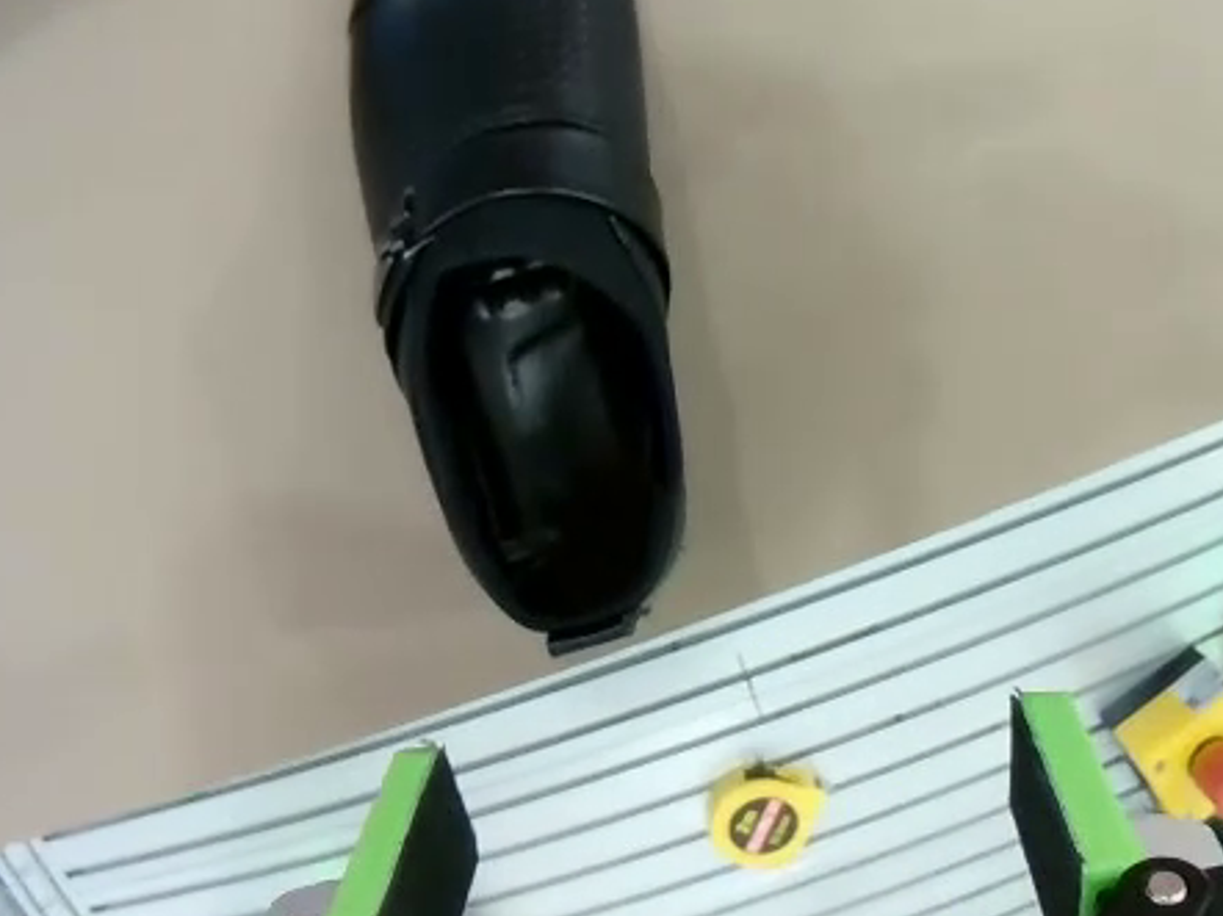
Question: Viewed from the camera, which direction does the black glossy shoe move if it trades places with the yellow tape measure: left or right?
Answer: right

Question: Along the camera's left-right direction, which way would the yellow tape measure have to move to get closer to the black glossy shoe: left or right?
Answer: left

Question: Cropping slivers off the image's lower edge, which object is lost sooner, the black glossy shoe or the yellow tape measure?
Answer: the yellow tape measure

Question: Suppose scene points in front of the lens get negative z values. Which object's z is the minimum of the two, the yellow tape measure or the black glossy shoe?
Answer: the yellow tape measure

